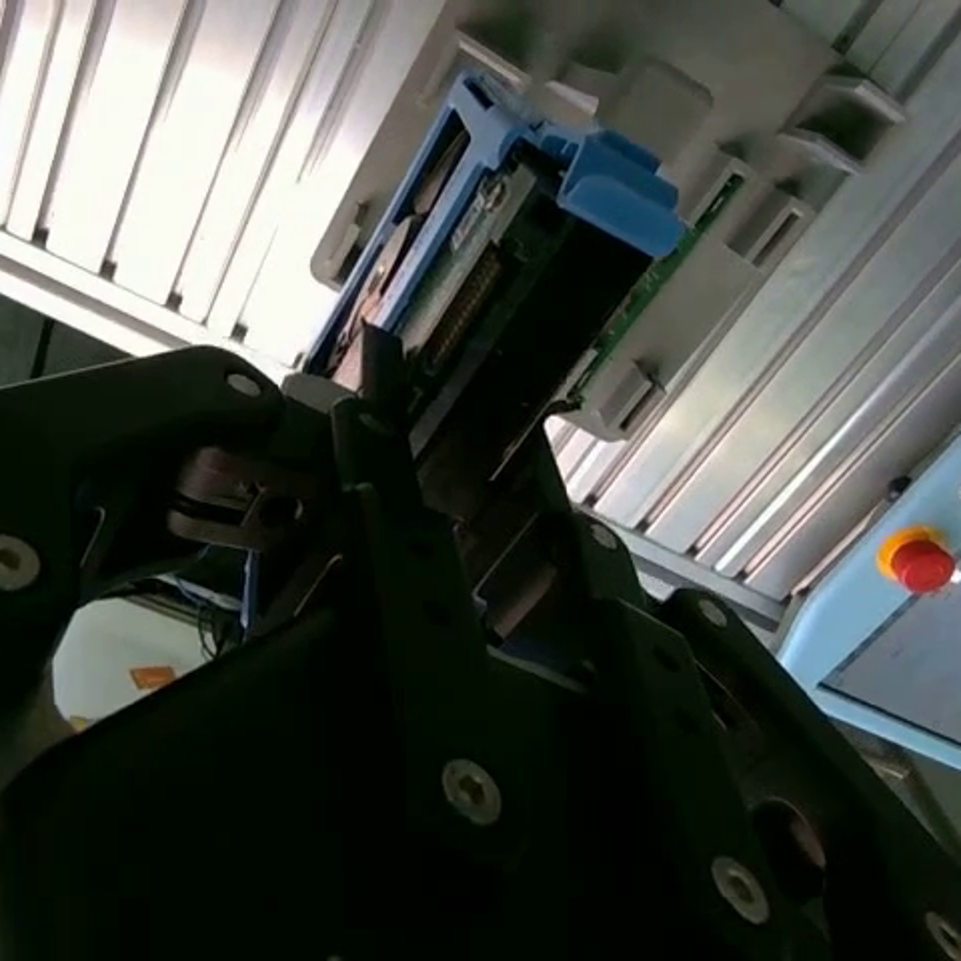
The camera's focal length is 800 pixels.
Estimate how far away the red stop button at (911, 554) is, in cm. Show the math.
Real size ≈ 3.8 cm
Edge pixels: (899, 530), (931, 593)
Size in pixels = √((931 - 899)² + (593 - 530)²) = 71 px
Distance = focal length · real size / size in pixels = 800 · 3.8 / 71 = 42.8 cm
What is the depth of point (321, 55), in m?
0.378
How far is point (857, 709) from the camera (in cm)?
51.5
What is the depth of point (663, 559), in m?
0.511
